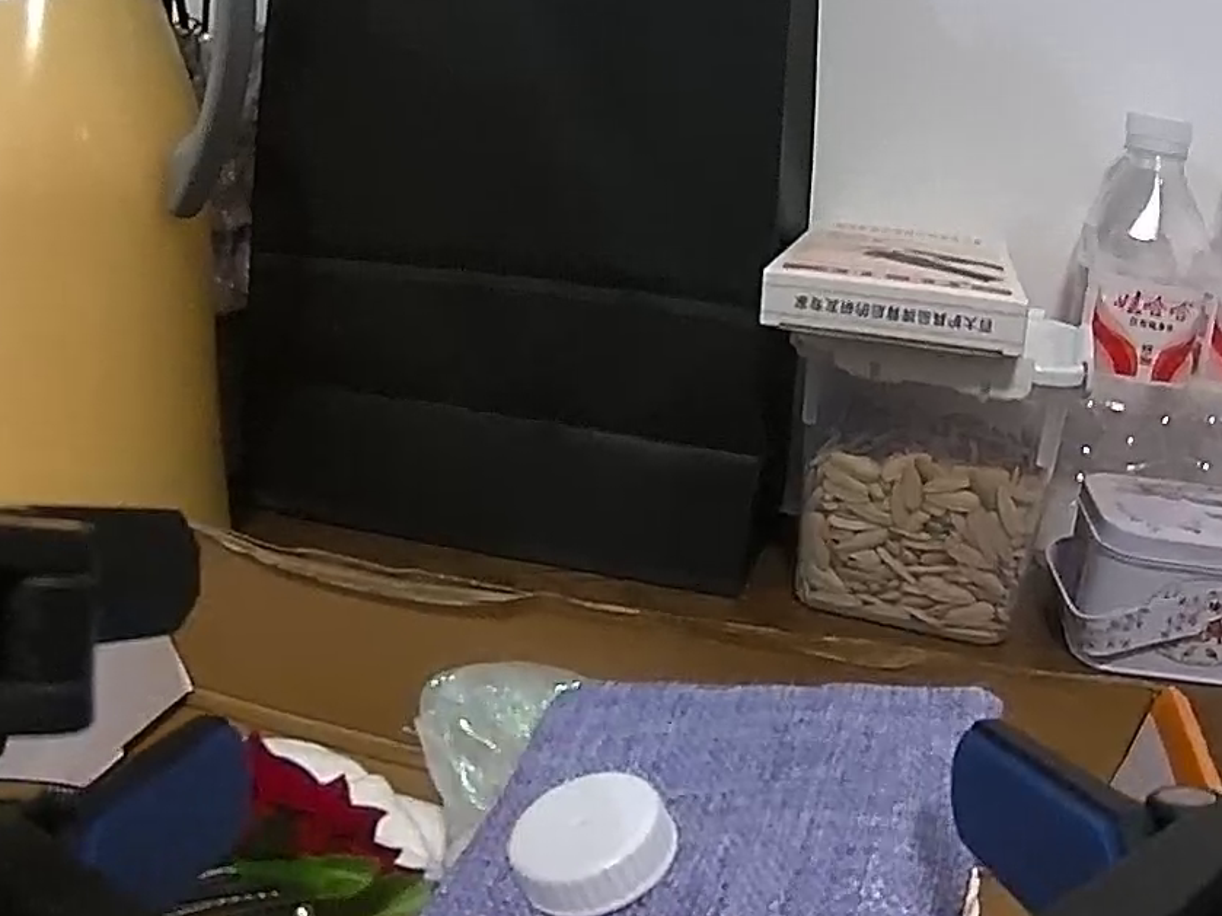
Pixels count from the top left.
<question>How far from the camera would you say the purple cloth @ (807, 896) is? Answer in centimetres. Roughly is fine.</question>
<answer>16 cm</answer>
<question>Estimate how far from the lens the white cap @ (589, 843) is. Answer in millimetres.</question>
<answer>181 mm</answer>
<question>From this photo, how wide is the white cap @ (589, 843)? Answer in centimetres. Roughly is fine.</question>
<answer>3 cm</answer>
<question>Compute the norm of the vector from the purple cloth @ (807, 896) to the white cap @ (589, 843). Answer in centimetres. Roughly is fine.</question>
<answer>4 cm</answer>
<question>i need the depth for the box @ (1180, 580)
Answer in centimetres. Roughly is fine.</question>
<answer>39 cm</answer>
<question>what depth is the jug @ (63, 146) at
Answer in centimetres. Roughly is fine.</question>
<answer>36 cm</answer>
